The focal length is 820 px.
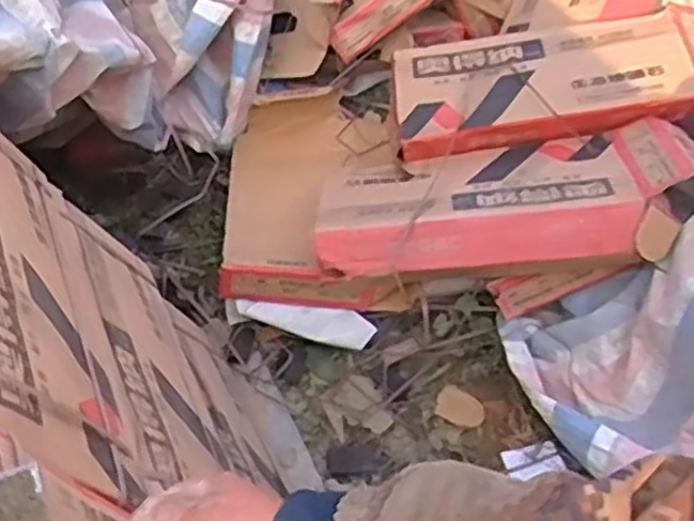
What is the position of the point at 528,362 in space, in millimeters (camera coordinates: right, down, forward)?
(338, 192, 1604)

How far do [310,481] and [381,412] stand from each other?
20.8cm

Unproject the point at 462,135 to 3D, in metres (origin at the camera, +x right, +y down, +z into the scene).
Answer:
(0.243, -0.270, 1.801)

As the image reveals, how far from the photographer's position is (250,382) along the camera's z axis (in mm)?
1647

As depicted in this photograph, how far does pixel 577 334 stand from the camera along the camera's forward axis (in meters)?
1.645

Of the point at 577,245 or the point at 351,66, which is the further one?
the point at 351,66

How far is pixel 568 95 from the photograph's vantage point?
1.782 m

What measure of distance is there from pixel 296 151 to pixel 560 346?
71.4cm

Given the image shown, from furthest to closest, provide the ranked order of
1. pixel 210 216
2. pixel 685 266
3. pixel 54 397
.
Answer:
pixel 210 216 → pixel 685 266 → pixel 54 397

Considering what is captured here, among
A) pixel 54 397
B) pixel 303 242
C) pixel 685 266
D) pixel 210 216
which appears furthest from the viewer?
pixel 210 216

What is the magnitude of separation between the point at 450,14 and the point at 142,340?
139.3 centimetres

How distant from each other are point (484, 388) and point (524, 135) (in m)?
0.538

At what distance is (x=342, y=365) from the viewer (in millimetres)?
1686

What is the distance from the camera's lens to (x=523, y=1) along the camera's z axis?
225.8 cm

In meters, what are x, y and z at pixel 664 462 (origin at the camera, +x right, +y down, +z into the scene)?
(0.161, 0.104, 0.444)

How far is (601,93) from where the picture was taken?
1790 millimetres

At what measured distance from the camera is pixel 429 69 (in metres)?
1.908

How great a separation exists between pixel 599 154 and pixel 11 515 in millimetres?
1377

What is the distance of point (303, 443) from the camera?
1588 millimetres

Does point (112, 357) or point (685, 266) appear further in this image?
point (685, 266)

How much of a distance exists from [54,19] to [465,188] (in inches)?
33.43

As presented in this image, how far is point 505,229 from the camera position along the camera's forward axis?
159.5 cm

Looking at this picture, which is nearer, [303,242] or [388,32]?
[303,242]
